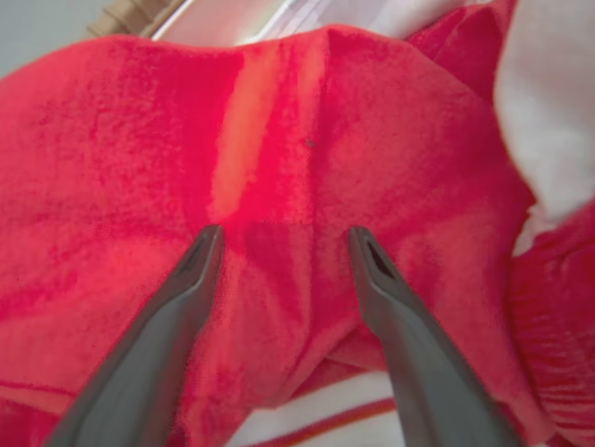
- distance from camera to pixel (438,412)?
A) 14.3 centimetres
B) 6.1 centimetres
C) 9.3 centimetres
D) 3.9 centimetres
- B)
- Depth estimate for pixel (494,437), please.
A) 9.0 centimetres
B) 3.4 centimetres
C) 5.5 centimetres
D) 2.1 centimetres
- C)
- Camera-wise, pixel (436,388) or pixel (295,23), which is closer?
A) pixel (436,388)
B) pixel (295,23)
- A)
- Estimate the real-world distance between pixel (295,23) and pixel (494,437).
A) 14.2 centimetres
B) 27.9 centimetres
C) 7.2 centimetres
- A)
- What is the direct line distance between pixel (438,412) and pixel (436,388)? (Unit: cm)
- 0.4 centimetres
